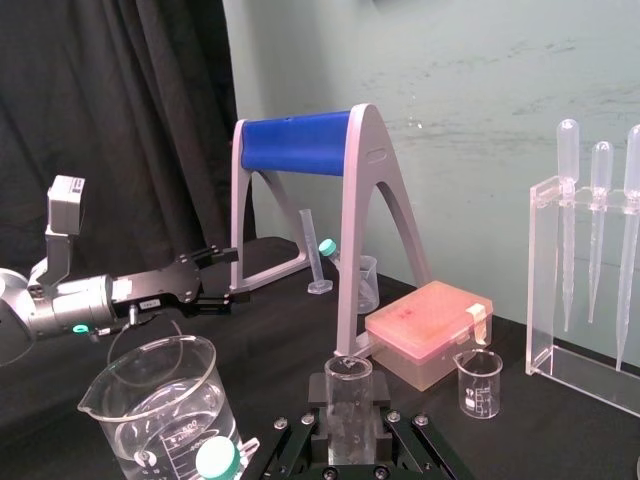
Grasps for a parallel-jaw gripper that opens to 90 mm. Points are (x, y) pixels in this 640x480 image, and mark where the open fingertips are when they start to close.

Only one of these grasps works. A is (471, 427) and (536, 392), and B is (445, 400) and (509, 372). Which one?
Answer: B

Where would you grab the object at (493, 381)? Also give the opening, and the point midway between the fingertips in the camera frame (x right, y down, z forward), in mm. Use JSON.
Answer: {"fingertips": [[442, 383], [515, 389]], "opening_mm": 62, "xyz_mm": [141, 129, 358]}

